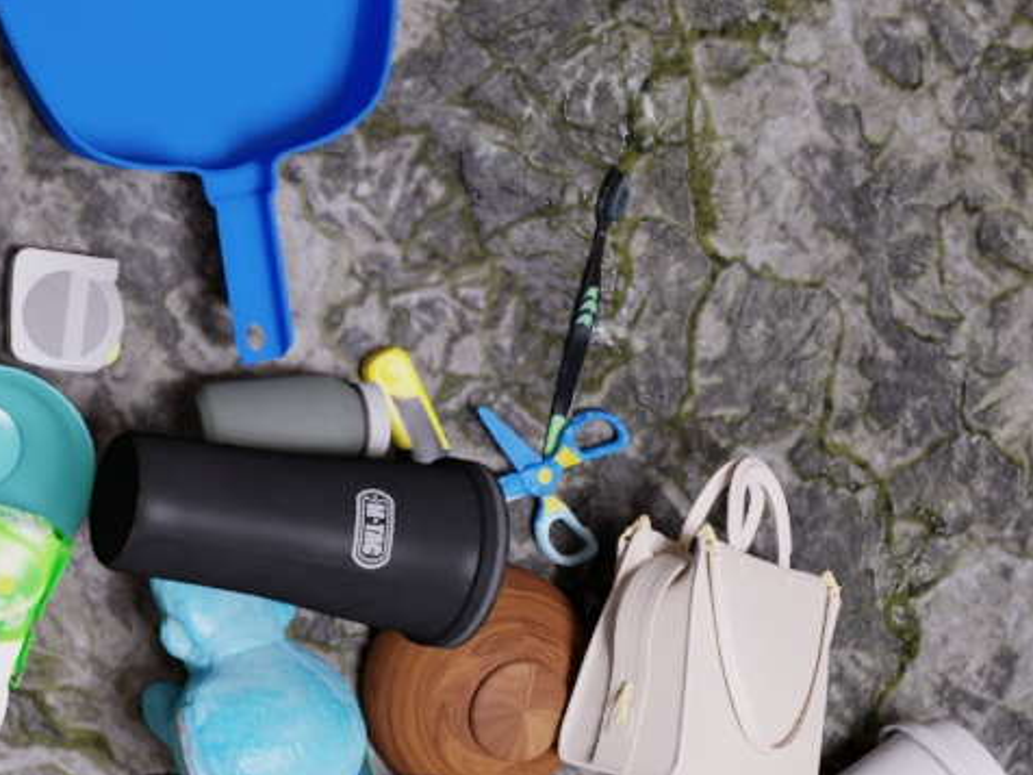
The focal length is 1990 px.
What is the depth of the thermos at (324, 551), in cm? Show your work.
Edge pixels: (91, 493), (504, 562)
Actual span parallel to the image plane ≈ 22.3 cm
Span in pixels = sqrt((504 - 91)^2 + (562 - 493)^2) = 419 px
Depth = focal length * actual span / span in pixels = 1990 * 22.3 / 419 = 105.9 cm
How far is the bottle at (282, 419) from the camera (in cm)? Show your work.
Edge pixels: (195, 405), (392, 418)
Actual span parallel to the image plane ≈ 11.0 cm
Span in pixels = sqrt((392 - 195)^2 + (418 - 405)^2) = 197 px
Depth = focal length * actual span / span in pixels = 1990 * 11.0 / 197 = 111.1 cm
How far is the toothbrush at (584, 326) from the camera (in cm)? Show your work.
Edge pixels: (619, 167), (548, 456)
Actual span parallel to the image plane ≈ 17.6 cm
Span in pixels = sqrt((619 - 548)^2 + (456 - 167)^2) = 298 px
Depth = focal length * actual span / span in pixels = 1990 * 17.6 / 298 = 117.5 cm
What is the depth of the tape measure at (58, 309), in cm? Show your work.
Edge pixels: (67, 252), (67, 372)
Actual span parallel to the image plane ≈ 6.6 cm
Span in pixels = 372 - 252 = 120 px
Depth = focal length * actual span / span in pixels = 1990 * 6.6 / 120 = 109.5 cm
